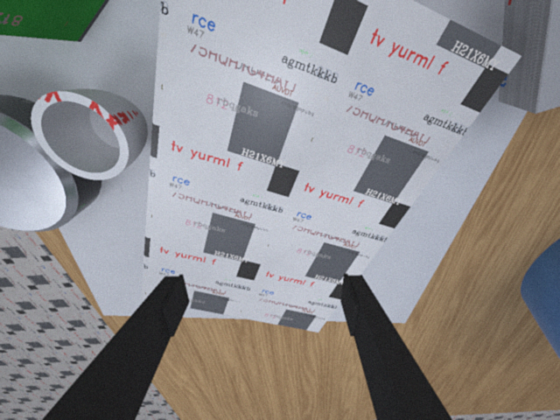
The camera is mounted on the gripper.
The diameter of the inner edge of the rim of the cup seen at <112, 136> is 3.8 centimeters.
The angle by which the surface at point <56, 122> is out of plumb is 2 degrees.
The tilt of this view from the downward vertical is 32 degrees.
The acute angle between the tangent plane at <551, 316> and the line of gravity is 14 degrees.
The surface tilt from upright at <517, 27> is 8 degrees.
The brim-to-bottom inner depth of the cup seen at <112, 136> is 3.2 centimeters.
